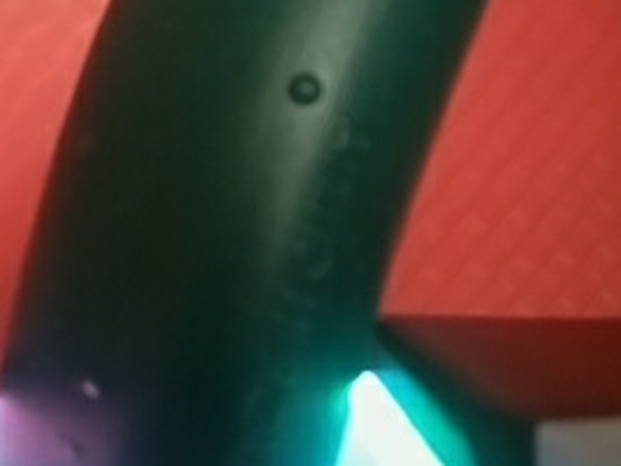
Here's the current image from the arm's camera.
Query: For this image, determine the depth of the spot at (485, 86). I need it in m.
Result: 0.204
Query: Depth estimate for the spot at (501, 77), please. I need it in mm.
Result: 205
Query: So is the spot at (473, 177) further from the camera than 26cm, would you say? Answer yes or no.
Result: No
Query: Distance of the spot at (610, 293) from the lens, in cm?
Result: 22.3
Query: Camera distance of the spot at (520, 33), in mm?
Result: 204
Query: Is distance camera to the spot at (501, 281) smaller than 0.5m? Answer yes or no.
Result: Yes
